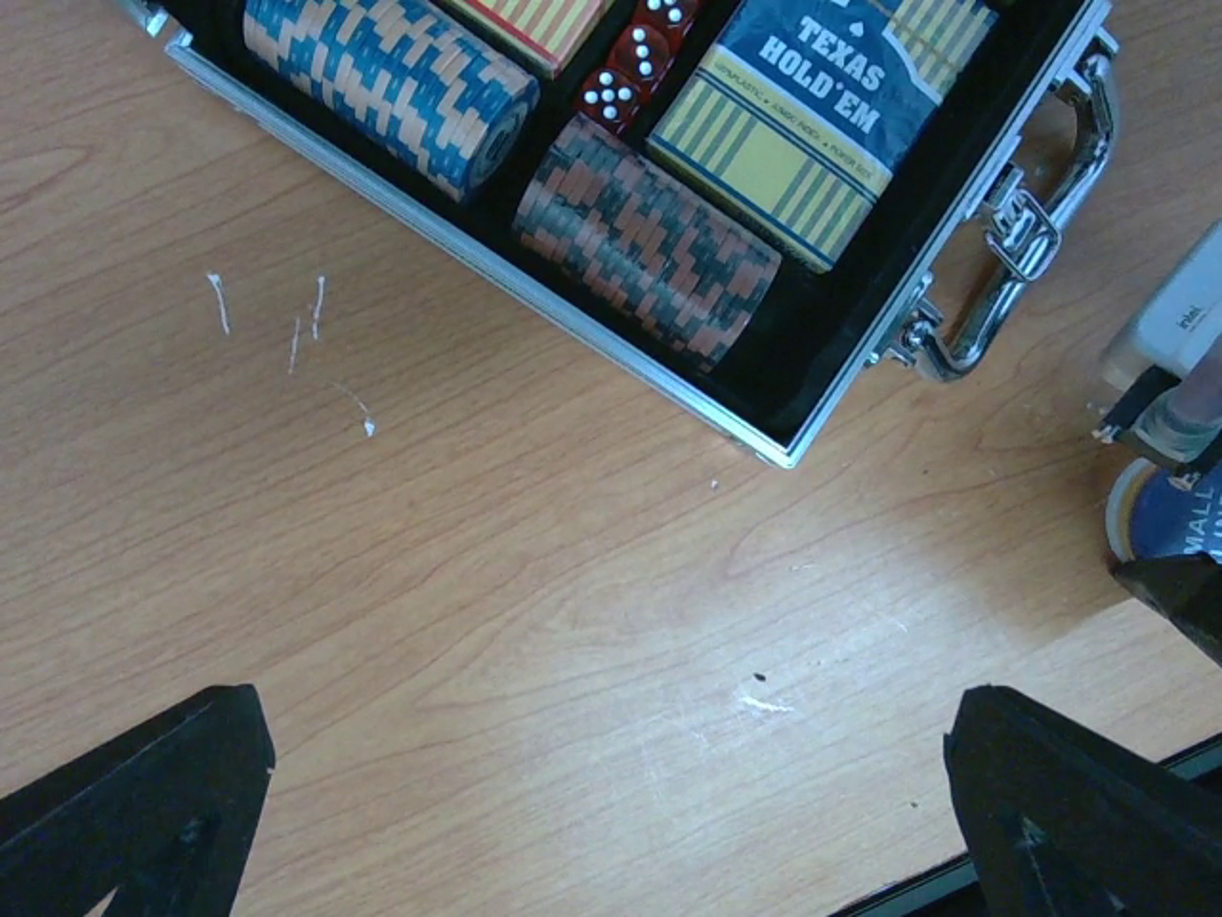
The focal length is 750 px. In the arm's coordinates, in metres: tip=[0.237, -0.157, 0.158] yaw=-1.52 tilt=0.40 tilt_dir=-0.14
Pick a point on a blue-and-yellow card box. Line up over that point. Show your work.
Blue-and-yellow card box: at (795, 123)
Spot straight below the gripper: (573, 553)
Error right in the picture ≈ 0.063 m
Error up in the picture ≈ 0.127 m
Picture right, in the arm's axes = (cos(yaw), sin(yaw)) = (cos(-1.52), sin(-1.52)) = (0.051, -0.999)
Picture up, in the arm's axes = (-sin(yaw), cos(yaw)) = (0.999, 0.051)
Move = error right × picture right + error up × picture up = 0.063 × (0.051, -0.999) + 0.127 × (0.999, 0.051) = (0.130, -0.056) m
Goal = tip + move = (0.237, -0.157) + (0.130, -0.056) = (0.367, -0.213) m
Distance to move = √(0.130² + (-0.056)²) = 0.142 m
Already lined up (within 0.02 m)? 0.142 ≥ 0.02, so no
